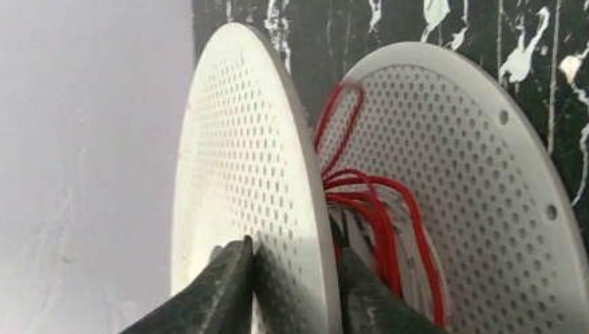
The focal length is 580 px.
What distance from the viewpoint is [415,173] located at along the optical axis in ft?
0.628

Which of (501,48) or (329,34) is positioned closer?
(501,48)

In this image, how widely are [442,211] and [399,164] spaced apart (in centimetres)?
2.8

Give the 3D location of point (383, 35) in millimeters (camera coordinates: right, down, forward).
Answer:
(35, -51, 226)

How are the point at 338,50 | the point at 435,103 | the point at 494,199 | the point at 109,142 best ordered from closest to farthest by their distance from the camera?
the point at 494,199, the point at 435,103, the point at 338,50, the point at 109,142

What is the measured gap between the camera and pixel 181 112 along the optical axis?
2.053 ft

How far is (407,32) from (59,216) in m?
0.461

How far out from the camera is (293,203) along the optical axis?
0.123 m

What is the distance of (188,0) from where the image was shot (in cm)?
65.1

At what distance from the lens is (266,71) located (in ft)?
0.465

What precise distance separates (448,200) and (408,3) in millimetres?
77

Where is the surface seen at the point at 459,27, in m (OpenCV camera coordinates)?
(0.051, -0.043, 0.179)

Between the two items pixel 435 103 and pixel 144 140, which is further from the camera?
pixel 144 140

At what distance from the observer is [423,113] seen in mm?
187

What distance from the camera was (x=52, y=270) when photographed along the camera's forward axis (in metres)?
0.558

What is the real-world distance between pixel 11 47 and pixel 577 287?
23.34 inches

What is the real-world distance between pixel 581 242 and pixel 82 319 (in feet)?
1.705

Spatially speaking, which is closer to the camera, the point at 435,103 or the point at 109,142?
the point at 435,103

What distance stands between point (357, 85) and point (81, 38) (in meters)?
0.465

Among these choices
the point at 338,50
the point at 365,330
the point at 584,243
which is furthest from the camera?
the point at 338,50

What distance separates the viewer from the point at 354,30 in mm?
249

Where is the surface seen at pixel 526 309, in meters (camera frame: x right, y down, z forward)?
(0.058, 0.036, 0.143)

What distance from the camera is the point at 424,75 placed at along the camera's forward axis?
18.7 cm
